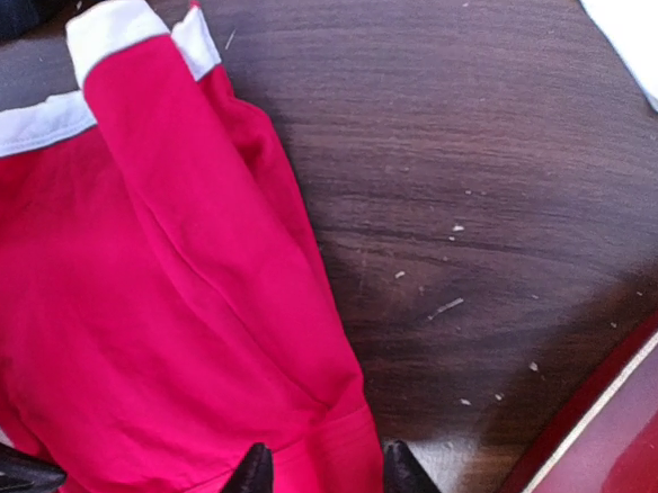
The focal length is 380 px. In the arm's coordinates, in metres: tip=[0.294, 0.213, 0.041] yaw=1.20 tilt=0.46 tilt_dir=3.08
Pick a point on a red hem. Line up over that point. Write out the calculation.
Red hem: pixel (339, 438)
Spot straight below the gripper: (335, 438)
Offset right in the picture ≈ 0.001 m
Offset up in the picture ≈ -0.001 m
Picture right, in the arm's axes = (cos(yaw), sin(yaw)) = (cos(1.20), sin(1.20)) = (0.362, 0.932)
Picture up, in the arm's axes = (-sin(yaw), cos(yaw)) = (-0.932, 0.362)
Move = offset right · picture right + offset up · picture up = 0.001 · (0.362, 0.932) + (-0.001) · (-0.932, 0.362) = (0.001, 0.001) m
Target = tip + move = (0.294, 0.213) + (0.001, 0.001) = (0.295, 0.214) m
Length of the move = √(0.001² + 0.001²) = 0.001 m
Lined up before the move (within 0.02 m)? 0.001 < 0.02, so yes
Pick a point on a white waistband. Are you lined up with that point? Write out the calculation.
White waistband: pixel (24, 123)
Spot straight below the gripper: (335, 438)
Offset right in the picture ≈ -0.127 m
Offset up in the picture ≈ 0.115 m
Picture right, in the arm's axes = (cos(yaw), sin(yaw)) = (cos(1.20), sin(1.20)) = (0.362, 0.932)
Picture up, in the arm's axes = (-sin(yaw), cos(yaw)) = (-0.932, 0.362)
Move = offset right · picture right + offset up · picture up = -0.127 · (0.362, 0.932) + 0.115 · (-0.932, 0.362) = (-0.153, -0.077) m
Target = tip + move = (0.294, 0.213) + (-0.153, -0.077) = (0.141, 0.136) m
Length of the move = √((-0.153)² + (-0.077)²) = 0.171 m
Lined up (within 0.02 m)? 0.171 ≥ 0.02, so no
